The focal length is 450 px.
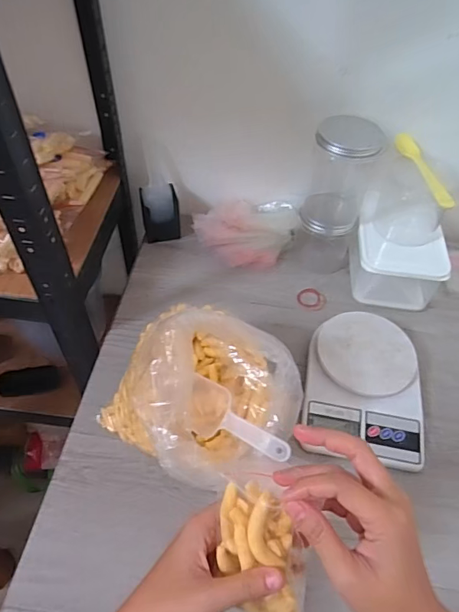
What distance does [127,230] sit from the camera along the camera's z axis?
0.875 meters

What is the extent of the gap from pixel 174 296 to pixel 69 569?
39.1 centimetres

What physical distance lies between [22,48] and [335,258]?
2.008ft

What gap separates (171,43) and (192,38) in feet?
0.115

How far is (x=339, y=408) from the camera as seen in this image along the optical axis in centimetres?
58.0

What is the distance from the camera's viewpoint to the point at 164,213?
788mm

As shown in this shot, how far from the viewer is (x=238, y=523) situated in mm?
300

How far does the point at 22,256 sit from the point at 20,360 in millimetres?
530

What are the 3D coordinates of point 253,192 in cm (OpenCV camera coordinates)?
(4.4, -20.8, 82.5)

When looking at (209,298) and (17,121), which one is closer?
(17,121)

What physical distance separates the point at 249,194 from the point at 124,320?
32.9cm

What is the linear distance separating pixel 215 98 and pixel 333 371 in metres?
0.495

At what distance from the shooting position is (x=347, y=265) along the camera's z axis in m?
0.761

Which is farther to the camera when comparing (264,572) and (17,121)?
(17,121)

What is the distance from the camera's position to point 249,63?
73.9cm

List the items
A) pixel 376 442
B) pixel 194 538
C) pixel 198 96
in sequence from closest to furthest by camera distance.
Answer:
1. pixel 194 538
2. pixel 376 442
3. pixel 198 96

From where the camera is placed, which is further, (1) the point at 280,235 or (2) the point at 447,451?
(1) the point at 280,235

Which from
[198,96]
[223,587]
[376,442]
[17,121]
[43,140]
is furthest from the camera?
[198,96]

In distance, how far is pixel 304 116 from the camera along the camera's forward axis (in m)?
0.774

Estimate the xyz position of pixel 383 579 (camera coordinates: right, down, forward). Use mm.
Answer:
(87, 155, 255)

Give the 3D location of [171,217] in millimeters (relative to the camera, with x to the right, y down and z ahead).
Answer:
(-102, -156, 797)

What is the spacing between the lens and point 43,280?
0.550 metres

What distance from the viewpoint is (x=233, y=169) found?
0.813 meters
